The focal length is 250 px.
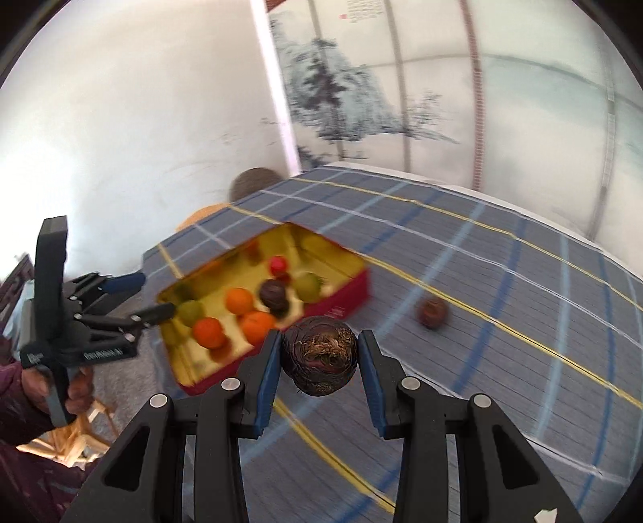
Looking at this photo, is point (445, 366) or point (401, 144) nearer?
point (445, 366)

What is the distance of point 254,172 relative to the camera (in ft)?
5.472

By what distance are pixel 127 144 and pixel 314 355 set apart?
1818 millimetres

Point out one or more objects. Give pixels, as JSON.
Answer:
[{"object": "gold tin", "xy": [354, 264]}]

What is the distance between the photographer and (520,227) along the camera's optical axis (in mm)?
358

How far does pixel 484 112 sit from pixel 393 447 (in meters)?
0.933

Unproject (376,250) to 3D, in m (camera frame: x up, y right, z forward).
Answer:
(0.034, 0.084, 0.363)

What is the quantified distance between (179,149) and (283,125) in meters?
0.808

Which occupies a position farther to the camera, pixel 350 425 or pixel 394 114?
pixel 394 114

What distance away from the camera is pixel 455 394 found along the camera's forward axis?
0.590 ft

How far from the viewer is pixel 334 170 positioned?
2.350 feet

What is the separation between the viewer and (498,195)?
0.696 metres

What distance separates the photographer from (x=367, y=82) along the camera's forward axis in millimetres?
1000

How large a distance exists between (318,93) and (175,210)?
1260 mm

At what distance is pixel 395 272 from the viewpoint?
0.320 m

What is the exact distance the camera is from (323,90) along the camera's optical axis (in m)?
1.220

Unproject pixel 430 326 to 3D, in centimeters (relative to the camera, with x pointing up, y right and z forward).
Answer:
(-5.5, 11.5, 23.6)

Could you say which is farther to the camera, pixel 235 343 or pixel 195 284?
pixel 195 284
